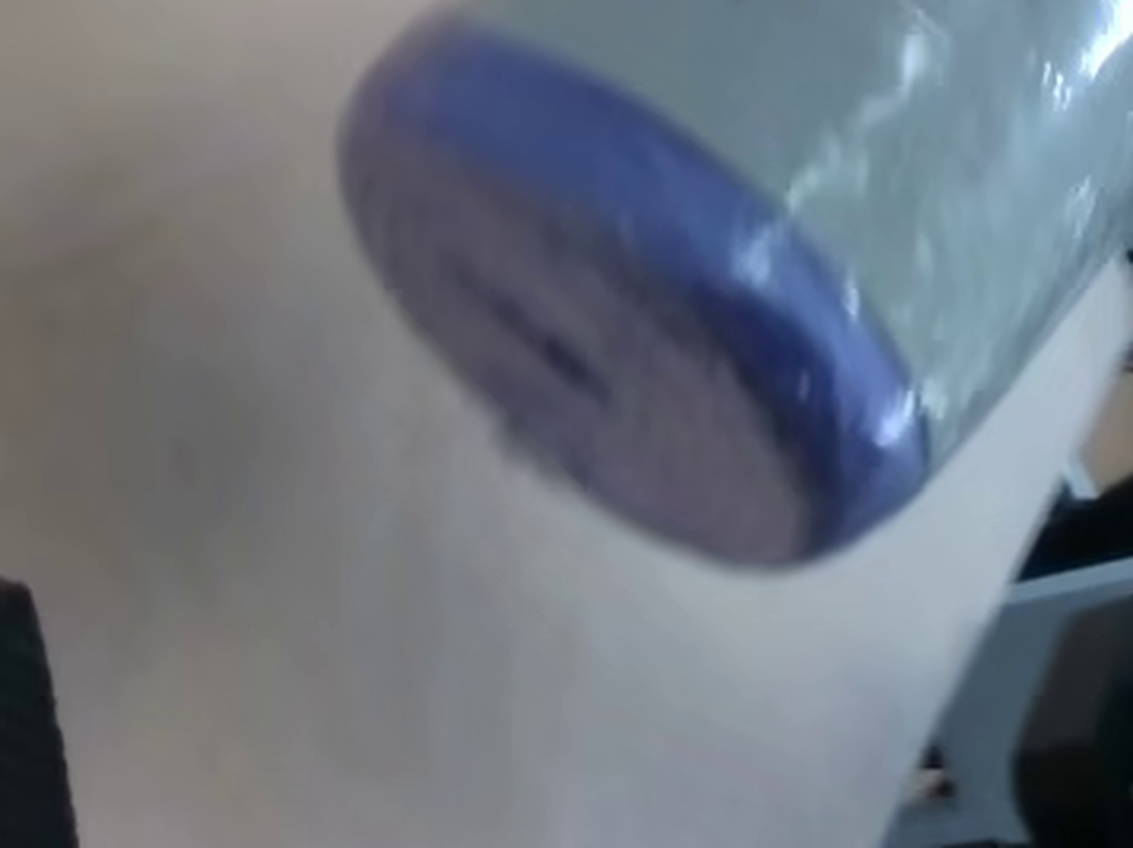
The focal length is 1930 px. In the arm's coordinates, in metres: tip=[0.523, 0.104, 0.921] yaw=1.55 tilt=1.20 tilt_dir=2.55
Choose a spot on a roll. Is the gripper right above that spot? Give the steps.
Roll: pixel (855, 17)
Spot straight below the gripper: left of the image
Offset right in the image ≈ 0.021 m
Offset up in the image ≈ 0.067 m
Image right, in the arm's axes = (cos(yaw), sin(yaw)) = (cos(1.55), sin(1.55)) = (0.021, 1.000)
Image up, in the arm's axes = (-sin(yaw), cos(yaw)) = (-1.000, 0.021)
Move = offset right * image right + offset up * image up = 0.021 * (0.021, 1.000) + 0.067 * (-1.000, 0.021) = (-0.067, 0.022) m
Goal = tip + move = (0.523, 0.104) + (-0.067, 0.022) = (0.456, 0.126) m
Distance to move = sqrt((-0.067)^2 + 0.022^2) = 0.071 m
Lined up (within 0.02 m)? 0.071 >= 0.02, so no
